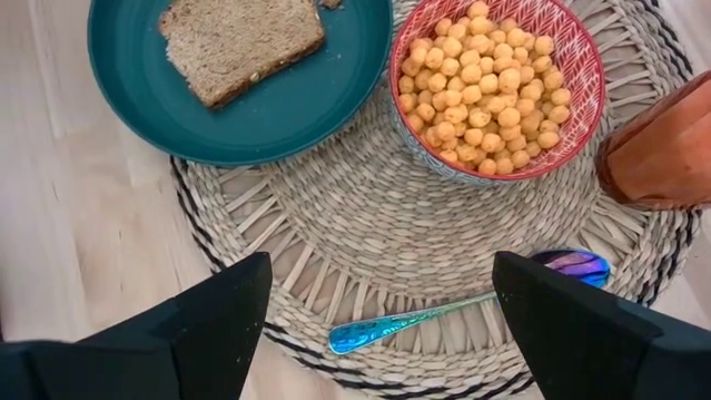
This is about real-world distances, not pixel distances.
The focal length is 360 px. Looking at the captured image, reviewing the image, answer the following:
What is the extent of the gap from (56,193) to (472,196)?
0.939 ft

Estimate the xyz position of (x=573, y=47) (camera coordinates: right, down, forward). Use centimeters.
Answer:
(12.7, -8.9, 20.9)

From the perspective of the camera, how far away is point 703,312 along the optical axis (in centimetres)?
23.3

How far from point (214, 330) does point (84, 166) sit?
24.8cm

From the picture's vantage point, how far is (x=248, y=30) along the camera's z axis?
24.4 centimetres

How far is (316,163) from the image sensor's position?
0.802 feet

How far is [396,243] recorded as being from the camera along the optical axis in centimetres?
23.6

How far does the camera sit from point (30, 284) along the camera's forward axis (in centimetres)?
23.3

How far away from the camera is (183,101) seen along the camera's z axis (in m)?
0.24

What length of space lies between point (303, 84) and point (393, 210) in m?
0.11

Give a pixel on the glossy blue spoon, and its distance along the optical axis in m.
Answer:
(466,303), 0.225 m

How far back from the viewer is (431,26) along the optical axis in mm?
213

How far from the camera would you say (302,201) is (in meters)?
0.24

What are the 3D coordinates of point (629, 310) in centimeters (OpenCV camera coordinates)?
(5.3, 2.1, 6.9)

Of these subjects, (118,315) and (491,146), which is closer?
(491,146)

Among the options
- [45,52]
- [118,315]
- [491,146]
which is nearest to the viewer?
[491,146]

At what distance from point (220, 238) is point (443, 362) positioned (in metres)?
0.16
